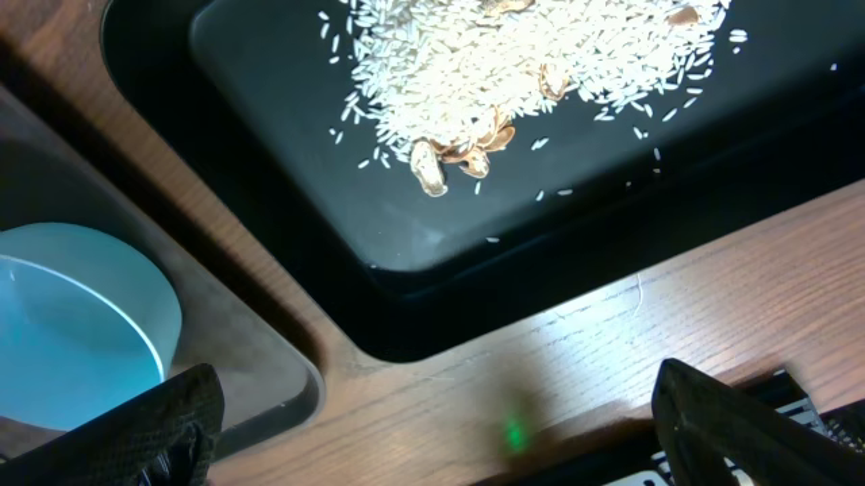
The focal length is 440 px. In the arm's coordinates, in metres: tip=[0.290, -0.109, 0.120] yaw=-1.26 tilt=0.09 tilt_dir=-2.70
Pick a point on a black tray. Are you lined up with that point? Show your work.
Black tray: pixel (223, 73)
Where the gripper would land: (427, 182)
Offset right in the picture ≈ -0.086 m
Offset up in the picture ≈ 0.047 m
Picture right, in the arm's axes = (cos(yaw), sin(yaw)) = (cos(-1.26), sin(-1.26)) = (0.306, -0.952)
Picture up, in the arm's axes = (-sin(yaw), cos(yaw)) = (0.952, 0.306)
Move = offset right * picture right + offset up * picture up = -0.086 * (0.306, -0.952) + 0.047 * (0.952, 0.306) = (0.018, 0.096) m
Target = tip + move = (0.290, -0.109) + (0.018, 0.096) = (0.308, -0.013) m
Length of the move = sqrt(0.018^2 + 0.096^2) = 0.098 m
Lined up (within 0.02 m)? 0.098 >= 0.02, so no
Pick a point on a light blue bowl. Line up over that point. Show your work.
Light blue bowl: pixel (61, 272)
Where the gripper would land: (427, 182)
Offset right in the picture ≈ -0.157 m
Offset up in the picture ≈ -0.026 m
Picture right, in the arm's axes = (cos(yaw), sin(yaw)) = (cos(-1.26), sin(-1.26)) = (0.306, -0.952)
Picture up, in the arm's axes = (-sin(yaw), cos(yaw)) = (0.952, 0.306)
Move = offset right * picture right + offset up * picture up = -0.157 * (0.306, -0.952) + (-0.026) * (0.952, 0.306) = (-0.073, 0.142) m
Target = tip + move = (0.290, -0.109) + (-0.073, 0.142) = (0.217, 0.033) m
Length of the move = sqrt((-0.073)^2 + 0.142^2) = 0.160 m
Lined up already (within 0.02 m)? 0.160 >= 0.02, so no
